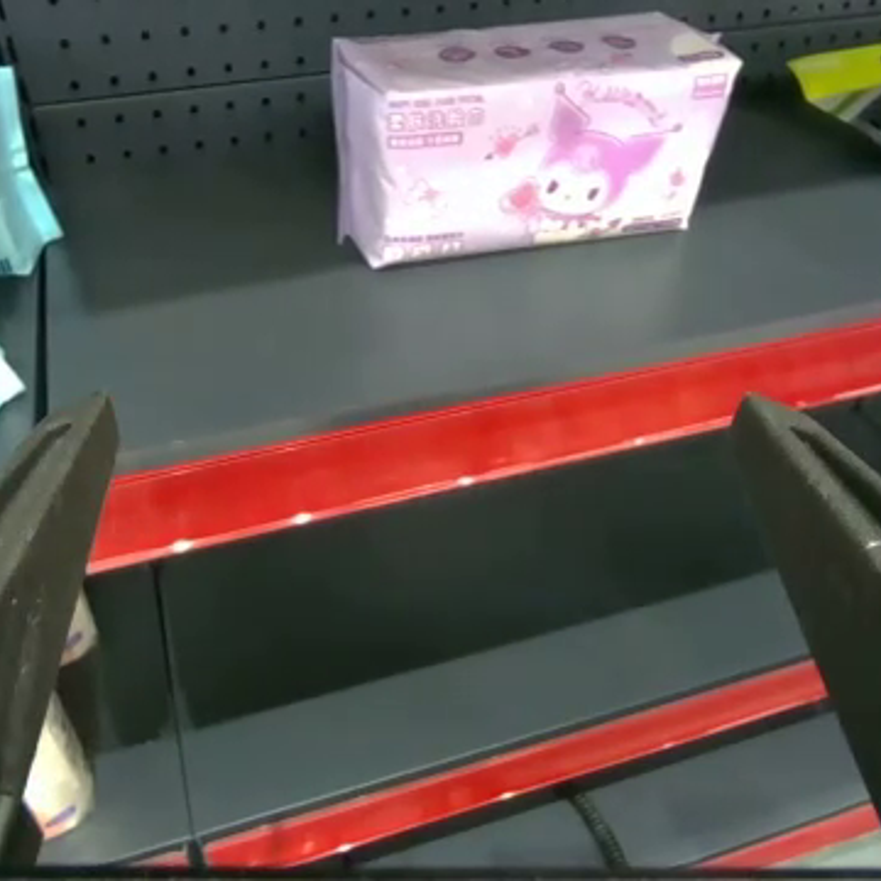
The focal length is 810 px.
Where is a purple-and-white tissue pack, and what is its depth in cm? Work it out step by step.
Pixel: (529, 130)
Endpoints: (338, 154), (720, 122)
Span in pixels = sqrt((720 - 338)^2 + (154 - 122)^2) = 383 px
Real span ≈ 21.3 cm
Depth = focal length * real span / span in pixels = 810 * 21.3 / 383 = 45.0 cm
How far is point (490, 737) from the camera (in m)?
0.69
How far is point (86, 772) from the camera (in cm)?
64.8
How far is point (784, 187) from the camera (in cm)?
53.3
